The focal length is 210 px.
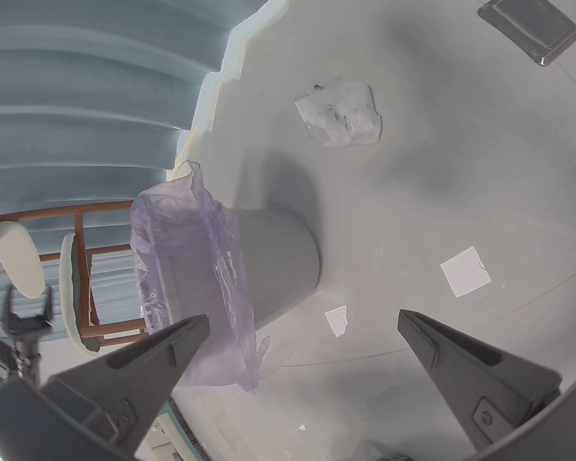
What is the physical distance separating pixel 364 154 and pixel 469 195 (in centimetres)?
14.8

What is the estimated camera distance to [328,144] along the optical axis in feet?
0.792

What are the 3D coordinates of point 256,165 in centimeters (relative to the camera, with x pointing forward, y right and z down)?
(42.7, -6.9, -13.7)

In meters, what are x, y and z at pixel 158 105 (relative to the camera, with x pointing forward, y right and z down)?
(0.494, -0.392, -0.358)

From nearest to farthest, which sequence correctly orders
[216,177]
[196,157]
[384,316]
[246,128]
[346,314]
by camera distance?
1. [384,316]
2. [346,314]
3. [246,128]
4. [216,177]
5. [196,157]

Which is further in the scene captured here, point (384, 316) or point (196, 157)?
point (196, 157)

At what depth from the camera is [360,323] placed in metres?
0.287

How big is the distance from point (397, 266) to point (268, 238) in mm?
174

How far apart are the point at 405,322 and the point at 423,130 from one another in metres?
0.233

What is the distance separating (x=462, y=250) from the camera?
185mm

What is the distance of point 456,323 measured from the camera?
0.622ft

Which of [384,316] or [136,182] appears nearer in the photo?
[384,316]

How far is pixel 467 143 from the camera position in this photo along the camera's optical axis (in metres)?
0.170

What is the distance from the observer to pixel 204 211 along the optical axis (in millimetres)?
189

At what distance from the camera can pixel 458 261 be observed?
7.41 inches

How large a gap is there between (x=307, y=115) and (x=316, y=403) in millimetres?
539

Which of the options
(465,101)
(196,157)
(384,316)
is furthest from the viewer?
(196,157)

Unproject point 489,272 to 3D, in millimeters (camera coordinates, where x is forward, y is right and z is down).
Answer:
(163, 219, 51)

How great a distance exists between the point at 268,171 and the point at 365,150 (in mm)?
205

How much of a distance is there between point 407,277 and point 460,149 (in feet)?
0.554

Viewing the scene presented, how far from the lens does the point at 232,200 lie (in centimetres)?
50.0

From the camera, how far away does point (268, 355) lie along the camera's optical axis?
0.469 metres

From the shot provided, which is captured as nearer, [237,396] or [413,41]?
[413,41]
